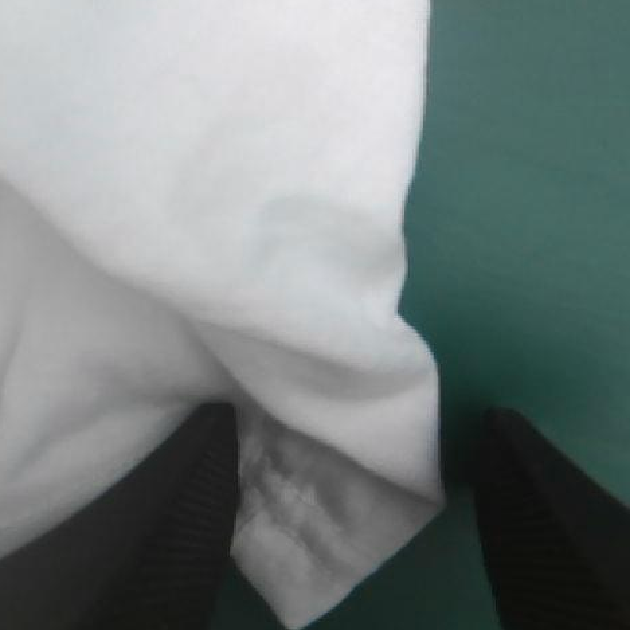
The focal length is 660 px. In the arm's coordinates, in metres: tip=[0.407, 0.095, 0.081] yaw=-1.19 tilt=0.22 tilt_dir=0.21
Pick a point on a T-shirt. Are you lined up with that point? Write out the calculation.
T-shirt: at (325, 527)
Spot straight below the gripper: (356, 453)
Offset right in the picture ≈ -0.006 m
Offset up in the picture ≈ -0.014 m
Picture right, in the arm's axes = (cos(yaw), sin(yaw)) = (cos(-1.19), sin(-1.19)) = (0.372, -0.928)
Picture up, in the arm's axes = (-sin(yaw), cos(yaw)) = (0.928, 0.372)
Move = offset right × picture right + offset up × picture up = -0.006 × (0.372, -0.928) + (-0.014) × (0.928, 0.372) = (-0.015, 0.000) m
Goal = tip + move = (0.407, 0.095) + (-0.015, 0.000) = (0.392, 0.095) m
Distance to move = √((-0.015)² + 0.000²) = 0.015 m
Lined up (within 0.02 m)? 0.015 < 0.02, so yes
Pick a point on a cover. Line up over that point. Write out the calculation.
Cover: at (243, 163)
Spot straight below the gripper: (356, 453)
Offset right in the picture ≈ -0.020 m
Offset up in the picture ≈ 0.052 m
Picture right, in the arm's axes = (cos(yaw), sin(yaw)) = (cos(-1.19), sin(-1.19)) = (0.372, -0.928)
Picture up, in the arm's axes = (-sin(yaw), cos(yaw)) = (0.928, 0.372)
Move = offset right × picture right + offset up × picture up = -0.020 × (0.372, -0.928) + 0.052 × (0.928, 0.372) = (0.041, 0.038) m
Goal = tip + move = (0.407, 0.095) + (0.041, 0.038) = (0.448, 0.133) m
Distance to move = √(0.041² + 0.038²) = 0.056 m
Already lined up (within 0.02 m)? 0.056 ≥ 0.02, so no
